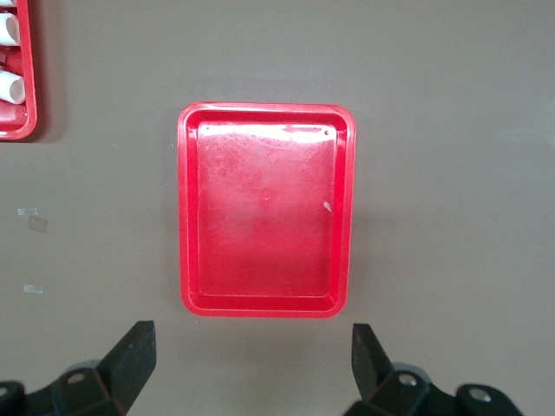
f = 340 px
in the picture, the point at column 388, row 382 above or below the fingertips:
below
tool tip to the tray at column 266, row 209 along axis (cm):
38.4
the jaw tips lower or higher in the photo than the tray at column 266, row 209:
lower
